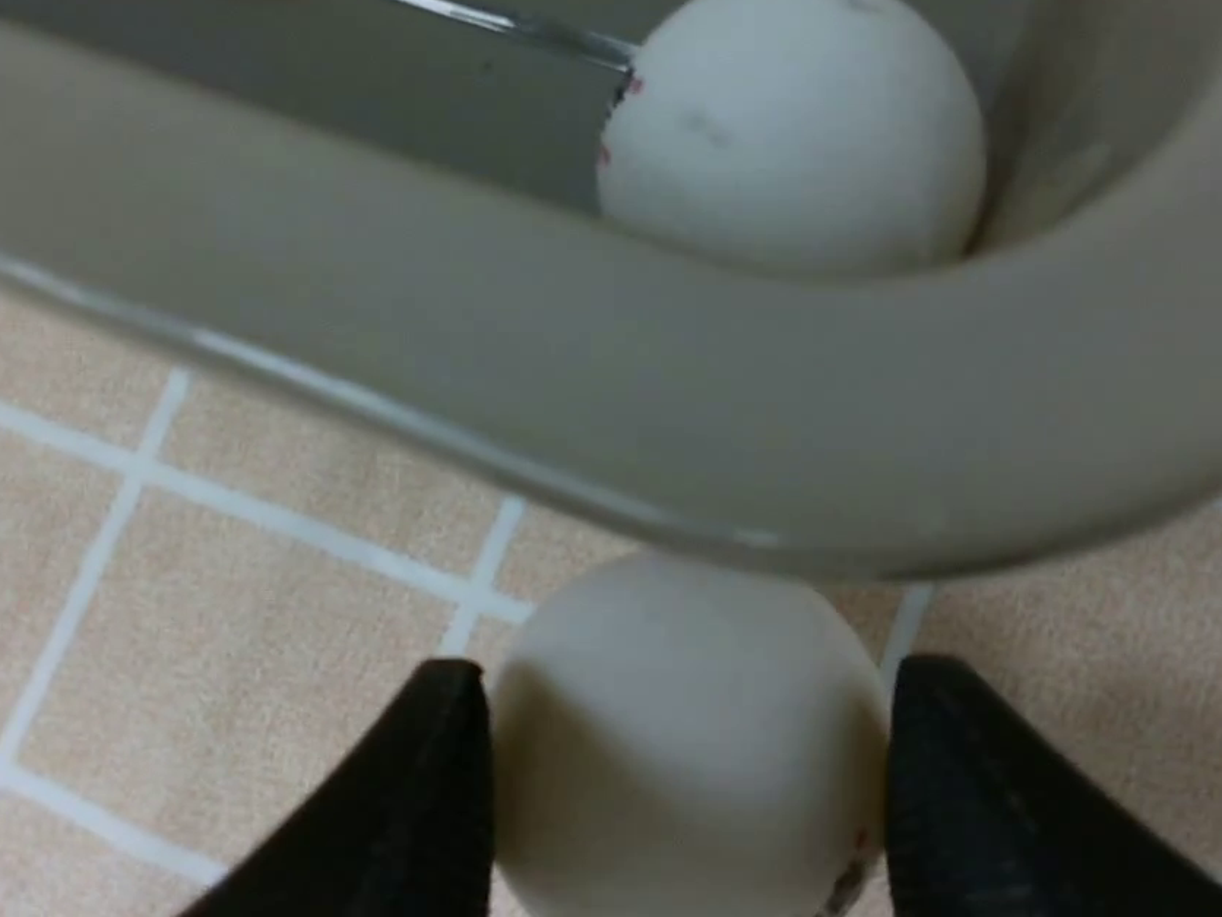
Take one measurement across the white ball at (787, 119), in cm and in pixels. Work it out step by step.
Actual span ≈ 3.5 cm
Opposite edges: (629, 82), (985, 165)
Span in the image = √((985 − 629)² + (165 − 82)²) = 366 px
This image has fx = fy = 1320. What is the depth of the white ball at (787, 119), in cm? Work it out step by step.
Depth = focal length × actual span ÷ span in the image = 1320 × 3.5 ÷ 366 = 12.6 cm
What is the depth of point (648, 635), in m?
0.110
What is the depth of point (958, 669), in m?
0.113
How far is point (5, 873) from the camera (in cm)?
15.5
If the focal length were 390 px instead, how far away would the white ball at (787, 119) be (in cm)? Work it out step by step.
Depth = focal length × actual span ÷ span in the image = 390 × 3.5 ÷ 366 = 3.7 cm
